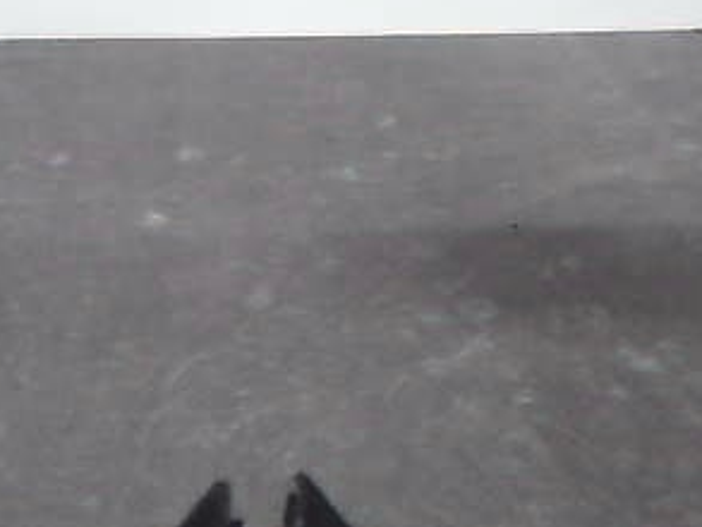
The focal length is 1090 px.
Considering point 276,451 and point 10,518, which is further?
point 276,451

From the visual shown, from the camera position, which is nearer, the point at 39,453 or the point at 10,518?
the point at 10,518

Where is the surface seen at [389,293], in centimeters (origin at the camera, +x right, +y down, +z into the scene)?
(1.5, 1.2, 43.5)

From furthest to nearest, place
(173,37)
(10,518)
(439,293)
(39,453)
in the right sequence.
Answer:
(173,37) > (439,293) > (39,453) > (10,518)

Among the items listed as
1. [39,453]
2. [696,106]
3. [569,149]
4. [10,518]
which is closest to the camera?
[10,518]

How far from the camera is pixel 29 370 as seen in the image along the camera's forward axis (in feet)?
1.23

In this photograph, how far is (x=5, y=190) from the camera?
500 millimetres

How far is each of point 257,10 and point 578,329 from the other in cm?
38.7

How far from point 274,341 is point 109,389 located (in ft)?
0.21

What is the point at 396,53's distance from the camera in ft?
2.31

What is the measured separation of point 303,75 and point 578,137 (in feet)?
0.57

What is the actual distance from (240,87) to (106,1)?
130 mm

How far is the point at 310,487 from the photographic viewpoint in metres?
0.32

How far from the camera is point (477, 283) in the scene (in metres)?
0.45

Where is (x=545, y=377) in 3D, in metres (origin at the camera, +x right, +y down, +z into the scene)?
(0.068, 0.040, 0.389)

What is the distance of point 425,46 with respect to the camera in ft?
2.37

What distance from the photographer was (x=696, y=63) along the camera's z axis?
0.71m

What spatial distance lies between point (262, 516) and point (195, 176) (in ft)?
0.80

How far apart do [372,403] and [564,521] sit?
0.08 meters

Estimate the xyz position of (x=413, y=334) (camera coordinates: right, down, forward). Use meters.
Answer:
(0.023, 0.026, 0.408)

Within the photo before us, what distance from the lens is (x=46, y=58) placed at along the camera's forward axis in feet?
2.21

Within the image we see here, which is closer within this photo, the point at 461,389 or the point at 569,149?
the point at 461,389

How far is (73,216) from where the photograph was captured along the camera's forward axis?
481mm
